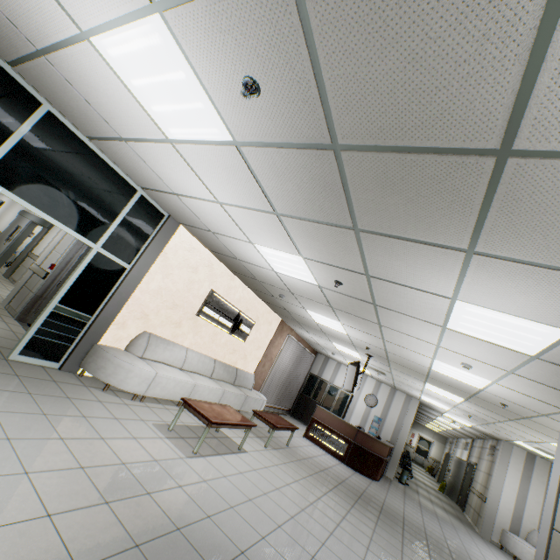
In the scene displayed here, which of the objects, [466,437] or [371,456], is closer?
[371,456]

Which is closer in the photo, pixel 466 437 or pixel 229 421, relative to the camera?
pixel 229 421

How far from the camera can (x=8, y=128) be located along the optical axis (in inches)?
138

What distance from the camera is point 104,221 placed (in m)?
4.69

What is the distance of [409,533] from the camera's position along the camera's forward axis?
238 inches

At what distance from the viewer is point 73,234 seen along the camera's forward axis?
4.35 meters

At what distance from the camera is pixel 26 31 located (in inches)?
102

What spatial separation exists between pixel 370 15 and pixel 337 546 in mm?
5576

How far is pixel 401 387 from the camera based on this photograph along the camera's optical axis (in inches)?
440

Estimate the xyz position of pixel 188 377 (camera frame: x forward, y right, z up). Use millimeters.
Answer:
(6188, -2021, -2156)

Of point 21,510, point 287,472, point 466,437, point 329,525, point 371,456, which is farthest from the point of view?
point 466,437

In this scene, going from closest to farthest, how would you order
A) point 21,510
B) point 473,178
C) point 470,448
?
point 473,178 → point 21,510 → point 470,448

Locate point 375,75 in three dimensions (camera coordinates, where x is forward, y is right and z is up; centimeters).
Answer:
(149, 51, 108)

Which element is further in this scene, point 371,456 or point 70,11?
point 371,456

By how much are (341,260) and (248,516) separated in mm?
3402

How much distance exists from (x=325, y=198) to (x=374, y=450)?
961cm

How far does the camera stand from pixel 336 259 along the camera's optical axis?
3.69m

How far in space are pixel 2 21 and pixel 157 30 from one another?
2068mm

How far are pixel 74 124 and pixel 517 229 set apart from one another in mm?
5241

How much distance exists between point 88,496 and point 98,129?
414cm

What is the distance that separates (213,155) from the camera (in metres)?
2.90

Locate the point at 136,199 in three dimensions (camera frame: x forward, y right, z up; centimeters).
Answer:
(499, -255, 144)

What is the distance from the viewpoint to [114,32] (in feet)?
6.86
